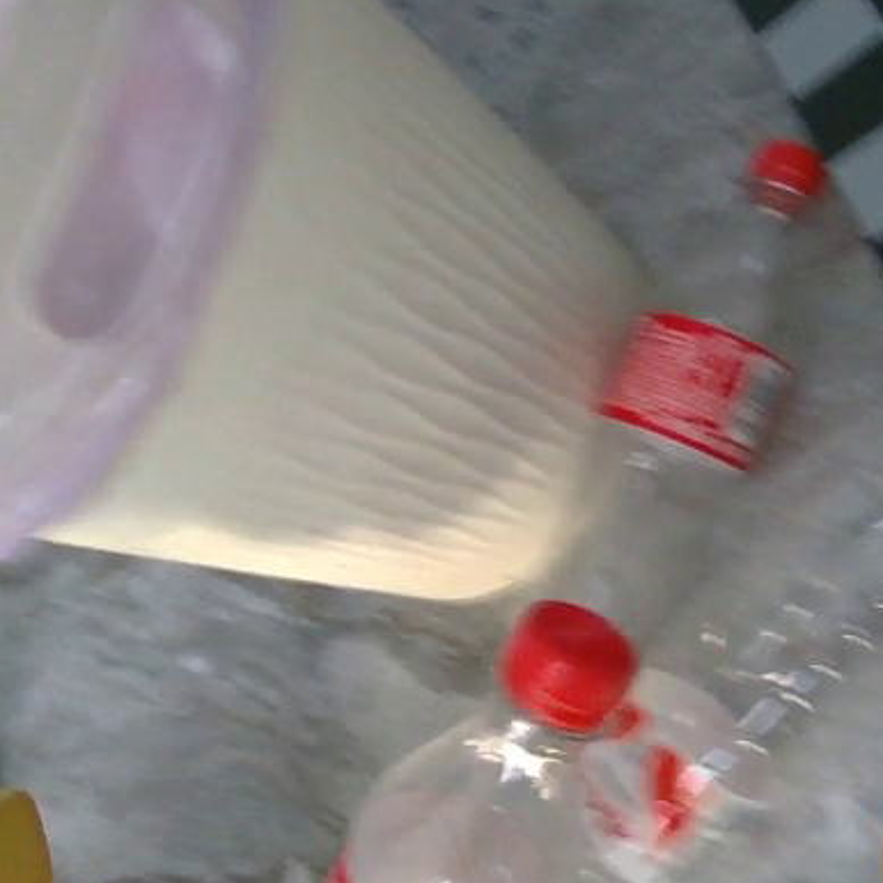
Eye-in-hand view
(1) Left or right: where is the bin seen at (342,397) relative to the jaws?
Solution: left
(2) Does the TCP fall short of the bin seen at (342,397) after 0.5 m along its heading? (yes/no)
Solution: no
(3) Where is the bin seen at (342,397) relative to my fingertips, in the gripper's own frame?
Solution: left by 0.038 m, then down by 0.025 m, then forward by 0.207 m
